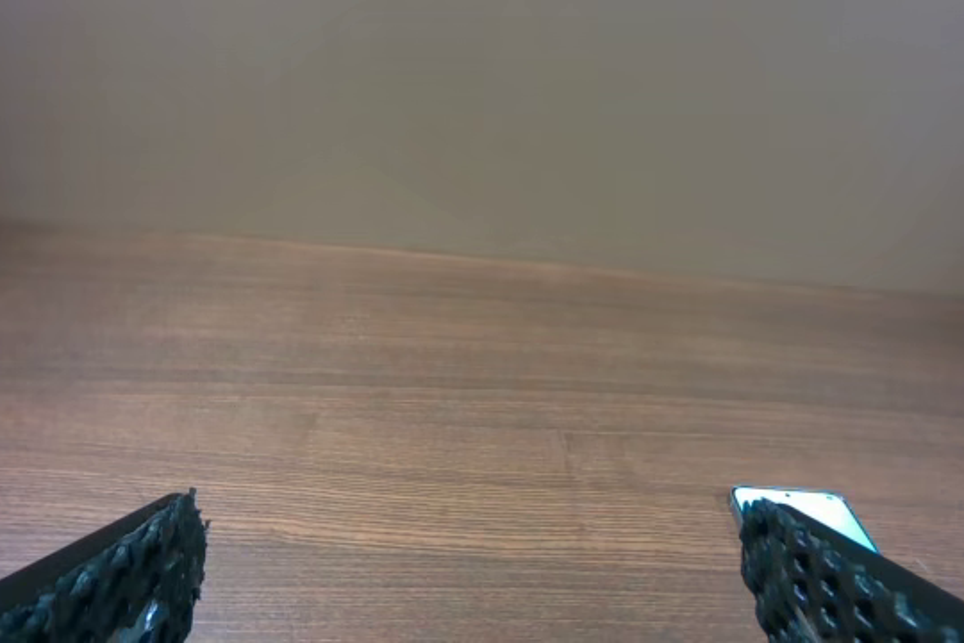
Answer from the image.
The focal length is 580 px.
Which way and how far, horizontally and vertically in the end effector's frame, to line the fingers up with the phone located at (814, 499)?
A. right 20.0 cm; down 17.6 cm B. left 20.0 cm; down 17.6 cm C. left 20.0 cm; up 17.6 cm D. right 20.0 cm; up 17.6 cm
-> A
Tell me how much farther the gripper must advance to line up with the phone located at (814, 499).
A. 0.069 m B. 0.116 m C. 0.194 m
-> C
